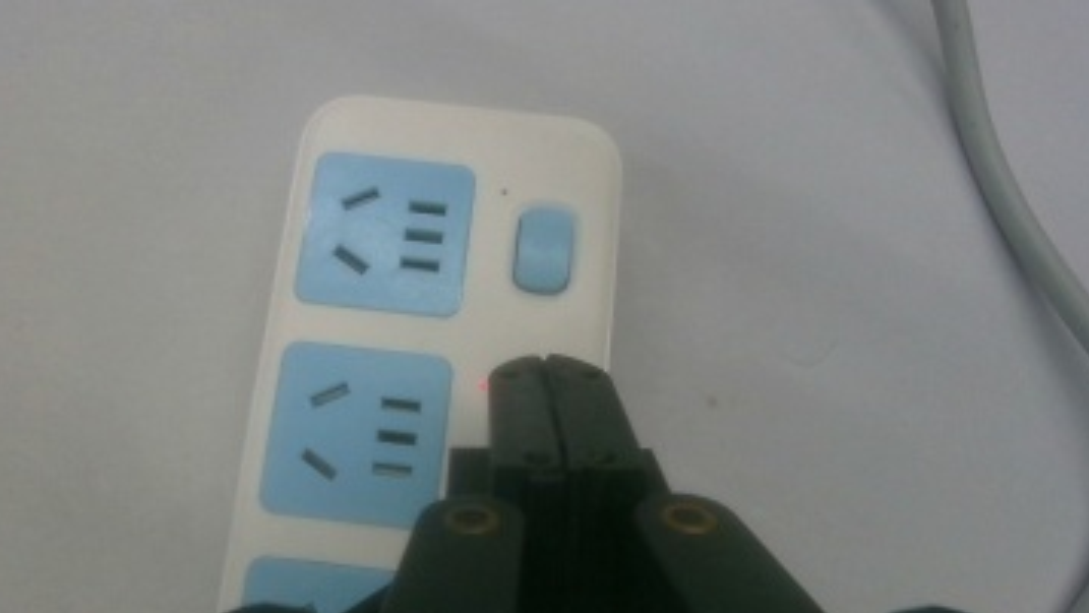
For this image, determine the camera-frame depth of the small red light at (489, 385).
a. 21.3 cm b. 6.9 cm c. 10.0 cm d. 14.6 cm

c.

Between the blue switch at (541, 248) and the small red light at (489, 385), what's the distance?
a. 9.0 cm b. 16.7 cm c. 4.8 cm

c.

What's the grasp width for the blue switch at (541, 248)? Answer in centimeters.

1.1 cm

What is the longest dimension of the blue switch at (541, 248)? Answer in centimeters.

1.9 cm

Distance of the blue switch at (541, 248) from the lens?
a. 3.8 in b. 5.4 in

b.

